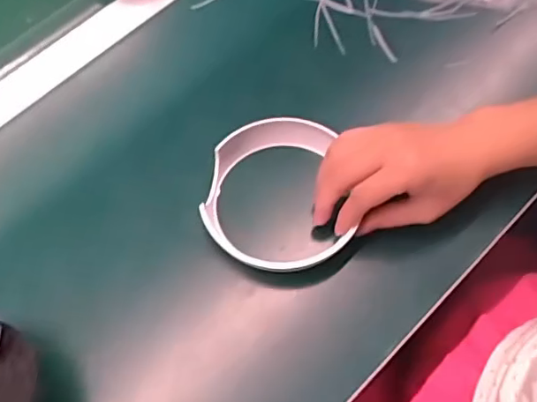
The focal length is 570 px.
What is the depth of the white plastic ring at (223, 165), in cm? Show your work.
Edges: (205, 227), (356, 227)
True size ≈ 11.0 cm
Apparent size = 356 - 205 = 151 px
Depth = focal length * true size / apparent size = 570 * 11.0 / 151 = 41.5 cm
